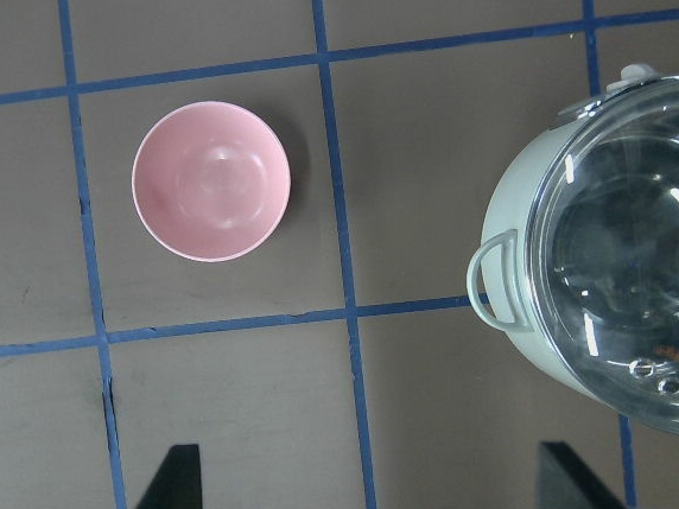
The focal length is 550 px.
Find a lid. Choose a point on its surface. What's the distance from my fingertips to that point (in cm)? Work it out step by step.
Where the fingertips would meet: at (364, 456), depth: about 16.0 cm
Lid: at (613, 230), depth: about 45.0 cm
Forward = object depth - fingertip depth = 45.0 - 16.0 = 29.0 cm
Right of the fingertips: about 22.5 cm
Down from the fingertips: about -8.0 cm
Straight-line distance = sqrt(forward^2 + right^2 + down^2) = sqrt(29.0^2 + 22.5^2 + (-8.0)^2) = 37.6 cm
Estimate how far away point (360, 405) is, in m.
0.51
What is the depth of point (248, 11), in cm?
50.8
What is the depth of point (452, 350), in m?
0.51
